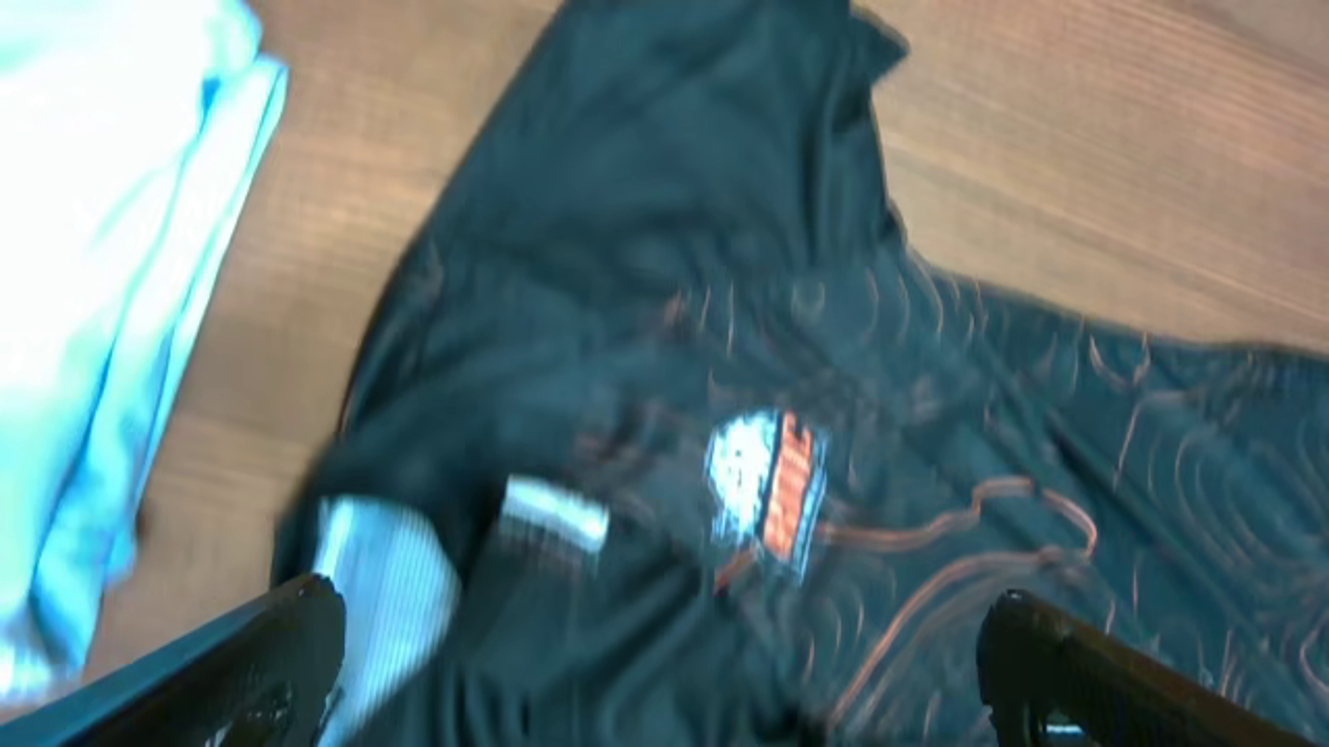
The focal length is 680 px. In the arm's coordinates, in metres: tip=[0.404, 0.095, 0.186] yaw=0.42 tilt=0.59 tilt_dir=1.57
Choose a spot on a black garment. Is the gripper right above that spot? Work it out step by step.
Black garment: pixel (661, 291)
Spot straight below the gripper: (540, 488)
Offset right in the image ≈ 0.051 m
Offset up in the image ≈ 0.086 m
Image right, in the arm's axes = (cos(yaw), sin(yaw)) = (cos(0.42), sin(0.42)) = (0.913, 0.408)
Image up, in the arm's axes = (-sin(yaw), cos(yaw)) = (-0.408, 0.913)
Move = offset right × image right + offset up × image up = 0.051 × (0.913, 0.408) + 0.086 × (-0.408, 0.913) = (0.011, 0.099) m
Target = tip + move = (0.404, 0.095) + (0.011, 0.099) = (0.415, 0.194) m
Distance to move = √(0.011² + 0.099²) = 0.100 m
Lined up (within 0.02 m)? 0.100 ≥ 0.02, so no
